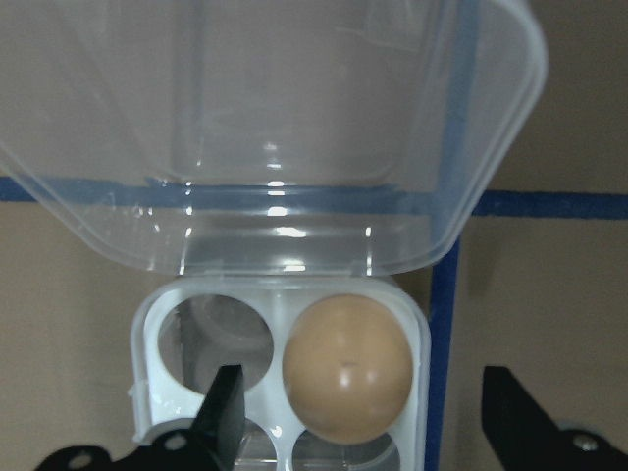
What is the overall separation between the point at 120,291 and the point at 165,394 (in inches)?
2.02

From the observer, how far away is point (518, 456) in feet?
0.377

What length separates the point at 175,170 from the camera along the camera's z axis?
6.93 inches

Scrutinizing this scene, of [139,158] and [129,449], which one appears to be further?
[129,449]

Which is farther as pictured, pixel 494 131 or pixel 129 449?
pixel 129 449

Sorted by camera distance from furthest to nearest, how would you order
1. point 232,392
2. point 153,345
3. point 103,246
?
point 103,246, point 153,345, point 232,392

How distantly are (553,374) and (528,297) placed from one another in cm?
3.7

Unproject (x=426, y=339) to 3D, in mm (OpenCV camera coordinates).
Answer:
(36, 35, 152)

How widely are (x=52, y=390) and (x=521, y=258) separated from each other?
0.679ft

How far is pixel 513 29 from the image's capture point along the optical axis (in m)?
0.164

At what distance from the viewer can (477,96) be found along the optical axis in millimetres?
168

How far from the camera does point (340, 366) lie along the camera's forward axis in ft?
0.427

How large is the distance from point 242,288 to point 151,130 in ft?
0.234

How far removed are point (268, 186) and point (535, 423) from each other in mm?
117

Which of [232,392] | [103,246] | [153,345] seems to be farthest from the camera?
[103,246]

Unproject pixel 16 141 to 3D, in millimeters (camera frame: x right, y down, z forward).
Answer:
(-117, -37, 176)

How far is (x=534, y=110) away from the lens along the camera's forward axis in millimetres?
169

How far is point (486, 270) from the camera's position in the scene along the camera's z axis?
0.183 meters

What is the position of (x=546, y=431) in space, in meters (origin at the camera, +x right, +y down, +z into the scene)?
(0.054, 0.046, 0.106)

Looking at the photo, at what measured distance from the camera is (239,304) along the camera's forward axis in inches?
7.14

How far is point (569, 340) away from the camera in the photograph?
18.8cm

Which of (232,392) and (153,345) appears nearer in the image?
(232,392)

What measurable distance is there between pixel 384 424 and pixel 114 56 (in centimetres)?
15.6
